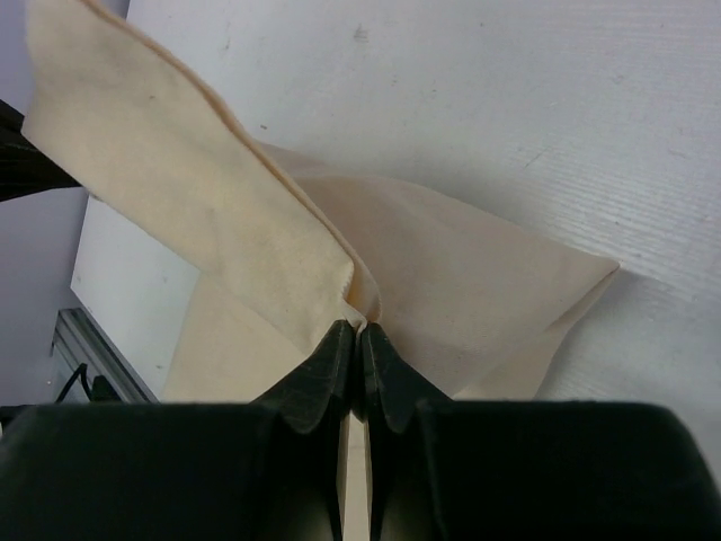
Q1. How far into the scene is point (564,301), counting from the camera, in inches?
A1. The depth is 9.1 in.

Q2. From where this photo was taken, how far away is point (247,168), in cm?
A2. About 16.9 cm from the camera.

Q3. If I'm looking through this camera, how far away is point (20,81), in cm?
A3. Maybe 60.9 cm.

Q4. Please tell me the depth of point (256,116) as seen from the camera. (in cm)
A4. It's 43.8 cm away.

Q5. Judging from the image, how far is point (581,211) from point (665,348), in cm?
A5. ~8.1 cm

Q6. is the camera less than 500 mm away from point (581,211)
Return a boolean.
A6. true

